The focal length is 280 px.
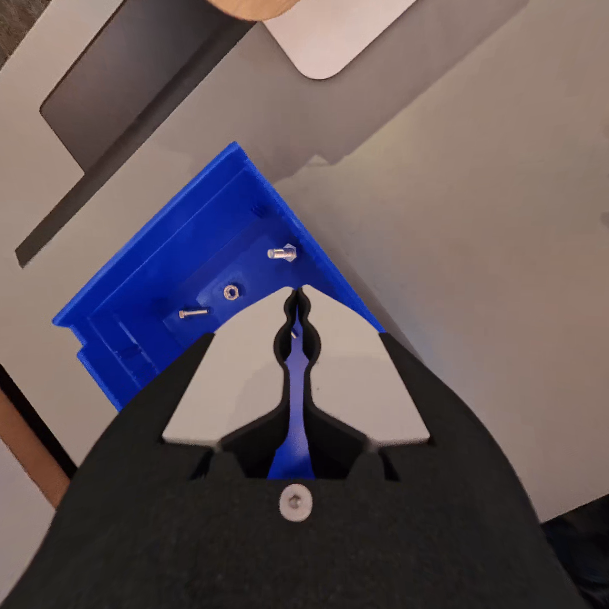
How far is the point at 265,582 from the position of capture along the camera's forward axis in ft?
0.13

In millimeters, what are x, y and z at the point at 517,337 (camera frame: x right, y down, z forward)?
(206, 33, 272)

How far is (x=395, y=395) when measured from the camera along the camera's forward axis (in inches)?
2.87

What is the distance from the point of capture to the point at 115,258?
214mm

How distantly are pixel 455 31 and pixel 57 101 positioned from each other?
0.42 meters

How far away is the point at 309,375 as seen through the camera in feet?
0.26

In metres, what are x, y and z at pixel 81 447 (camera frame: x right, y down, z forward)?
(-0.299, 0.193, 0.363)

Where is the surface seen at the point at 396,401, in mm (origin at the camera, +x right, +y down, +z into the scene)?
(24, 25, 72)

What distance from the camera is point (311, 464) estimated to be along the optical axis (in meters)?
0.31

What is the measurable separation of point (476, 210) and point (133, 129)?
36.8 centimetres

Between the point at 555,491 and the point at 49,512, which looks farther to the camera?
the point at 49,512

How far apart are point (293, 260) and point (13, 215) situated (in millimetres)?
359

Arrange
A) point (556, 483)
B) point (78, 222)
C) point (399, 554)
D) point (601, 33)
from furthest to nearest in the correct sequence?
1. point (78, 222)
2. point (556, 483)
3. point (601, 33)
4. point (399, 554)

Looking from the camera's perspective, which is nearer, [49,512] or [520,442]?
[520,442]

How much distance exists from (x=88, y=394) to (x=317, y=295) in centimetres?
39.0

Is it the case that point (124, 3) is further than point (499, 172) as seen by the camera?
Yes

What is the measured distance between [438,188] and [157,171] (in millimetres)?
296

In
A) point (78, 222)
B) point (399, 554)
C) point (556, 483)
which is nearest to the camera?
point (399, 554)

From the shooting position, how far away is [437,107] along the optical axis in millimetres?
261

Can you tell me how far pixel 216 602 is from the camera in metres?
0.04

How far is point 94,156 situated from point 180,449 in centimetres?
39.0

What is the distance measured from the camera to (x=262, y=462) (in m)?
0.29

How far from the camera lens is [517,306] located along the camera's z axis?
0.27 m
